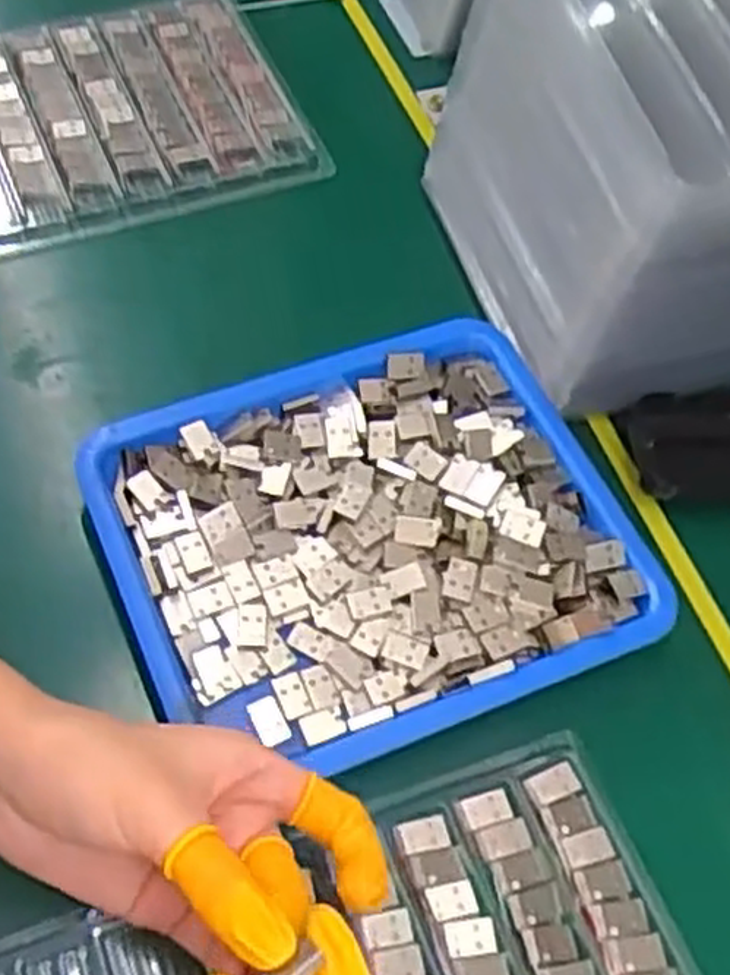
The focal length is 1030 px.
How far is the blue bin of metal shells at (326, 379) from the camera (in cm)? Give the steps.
Edges: (136, 654), (598, 468)
Actual size ≈ 21.5 cm
Apparent size = sqrt((598 - 136)^2 + (654 - 468)^2) = 498 px
Distance from the camera = focal length * actual size / apparent size = 1030 * 21.5 / 498 = 44.5 cm
